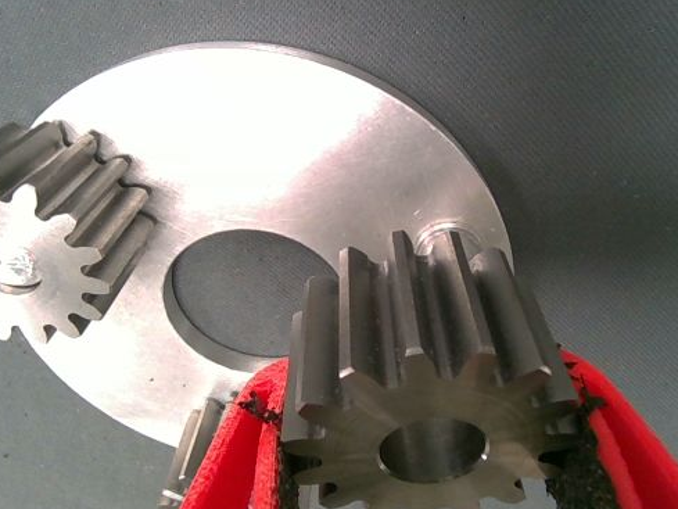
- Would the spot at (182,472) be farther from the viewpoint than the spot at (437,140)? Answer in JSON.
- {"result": true}
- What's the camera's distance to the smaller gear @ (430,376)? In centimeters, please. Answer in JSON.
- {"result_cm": 6.7}
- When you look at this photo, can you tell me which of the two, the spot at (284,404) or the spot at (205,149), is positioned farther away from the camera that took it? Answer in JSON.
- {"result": "spot at (205,149)"}
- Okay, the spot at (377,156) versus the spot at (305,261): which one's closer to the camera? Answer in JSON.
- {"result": "spot at (377,156)"}
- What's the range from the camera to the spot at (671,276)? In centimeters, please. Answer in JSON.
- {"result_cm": 14.1}
